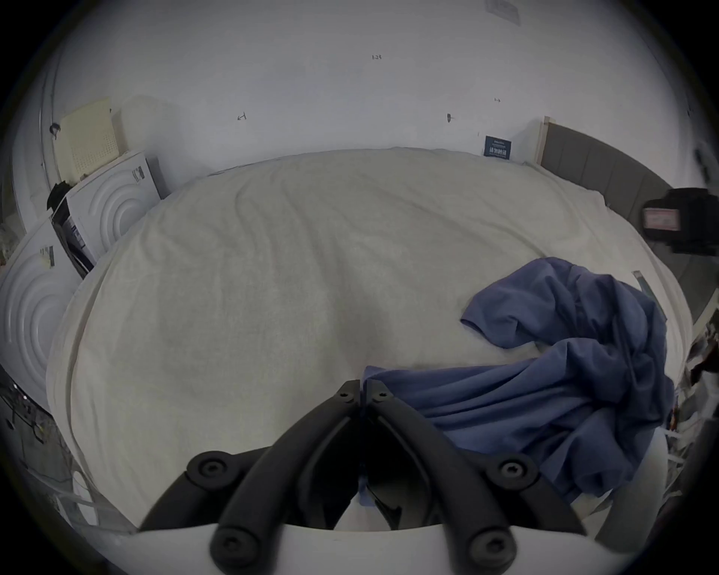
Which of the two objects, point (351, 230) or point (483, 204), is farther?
point (483, 204)

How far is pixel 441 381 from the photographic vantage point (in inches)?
5.64

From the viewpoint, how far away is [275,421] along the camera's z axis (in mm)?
130

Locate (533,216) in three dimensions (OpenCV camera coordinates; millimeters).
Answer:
(361, -149, 333)

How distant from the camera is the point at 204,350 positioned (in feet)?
0.55

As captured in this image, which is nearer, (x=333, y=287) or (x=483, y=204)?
(x=333, y=287)

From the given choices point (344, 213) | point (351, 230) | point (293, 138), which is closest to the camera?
point (351, 230)

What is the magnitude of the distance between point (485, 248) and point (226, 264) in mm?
356

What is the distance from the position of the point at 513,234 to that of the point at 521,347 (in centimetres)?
21.6

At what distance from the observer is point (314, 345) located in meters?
0.17

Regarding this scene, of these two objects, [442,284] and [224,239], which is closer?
[442,284]

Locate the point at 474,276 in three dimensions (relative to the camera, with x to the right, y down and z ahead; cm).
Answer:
(13.3, -1.4, 22.5)

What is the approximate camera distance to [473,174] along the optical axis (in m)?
0.51

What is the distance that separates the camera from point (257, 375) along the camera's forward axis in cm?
15.5

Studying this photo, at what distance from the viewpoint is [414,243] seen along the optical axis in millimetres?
266

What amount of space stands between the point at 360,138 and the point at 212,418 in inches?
41.91

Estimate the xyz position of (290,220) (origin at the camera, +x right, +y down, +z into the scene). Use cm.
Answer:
(-11.2, -11.0, 32.3)

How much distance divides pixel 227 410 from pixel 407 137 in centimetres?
111.1

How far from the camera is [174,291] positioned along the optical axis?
226 millimetres

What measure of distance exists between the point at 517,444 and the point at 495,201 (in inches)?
17.31

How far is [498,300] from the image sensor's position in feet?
0.61

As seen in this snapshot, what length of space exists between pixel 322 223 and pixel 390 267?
0.447 ft

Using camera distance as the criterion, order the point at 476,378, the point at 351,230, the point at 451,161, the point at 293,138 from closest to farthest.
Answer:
the point at 476,378, the point at 351,230, the point at 451,161, the point at 293,138
